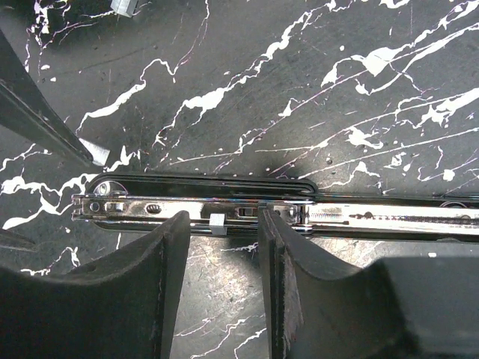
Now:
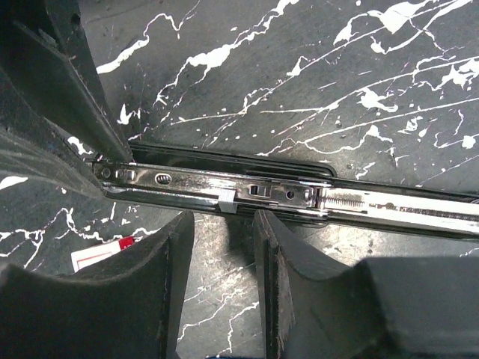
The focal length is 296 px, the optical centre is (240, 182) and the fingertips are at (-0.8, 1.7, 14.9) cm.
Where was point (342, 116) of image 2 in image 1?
[332, 153]
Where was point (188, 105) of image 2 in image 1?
[186, 146]
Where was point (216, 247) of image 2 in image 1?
[219, 280]
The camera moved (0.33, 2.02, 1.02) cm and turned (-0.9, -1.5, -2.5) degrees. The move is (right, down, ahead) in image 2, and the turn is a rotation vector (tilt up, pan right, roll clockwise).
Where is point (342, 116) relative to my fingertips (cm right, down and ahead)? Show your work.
Match in image 1: (332, 153)
Lens distortion: small
Without the rotation = (332, 153) rotated by (0.9, 1.5, 2.5) degrees = (342, 152)
Parallax in y = 152 − 116 = 36 px
Pixels from centre = 152 − 182 = -30 px
Depth = (focal length × move down − pixels from centre × move ahead) / parallax = (296 × 2.02 − (-30) × 1.02) / 36 = (597.92 − (-30.6)) / 36 = 628.52 / 36 = 17.5 cm
Right of the camera = (x − centre x) × depth / focal length = (342 − 240) × 17.5 / 296 = 6.0 cm
Down from the camera = (y − centre y) × depth / focal length = (116 − 182) × 17.5 / 296 = -3.9 cm
Offset = (right, down, depth) − fingertips = (6.0, -3.9, 17.5) − (-0.8, 1.7, 14.9) = (6.8, -5.6, 2.6) cm
Between the fingers? no
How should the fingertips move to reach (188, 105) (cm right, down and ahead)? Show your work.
Match in image 1: (186, 146)
Lens distortion: small
Without the rotation = (186, 146) rotated by (0.9, 1.5, 2.5) degrees = (196, 139)
Parallax in y = 139 − 105 = 34 px
Pixels from centre = 139 − 182 = -43 px
Depth = (focal length × move down − pixels from centre × move ahead) / parallax = (296 × 2.02 − (-43) × 1.02) / 34 = (597.92 − (-43.86)) / 34 = 641.78 / 34 = 18.9 cm
Right of the camera = (x − centre x) × depth / focal length = (188 − 240) × 18.9 / 296 = -3.3 cm
Down from the camera = (y − centre y) × depth / focal length = (105 − 182) × 18.9 / 296 = -4.9 cm
Offset = (right, down, depth) − fingertips = (-3.3, -4.9, 18.9) − (-0.8, 1.7, 14.9) = (-2.5, -6.6, 4.0) cm
Between the fingers? no
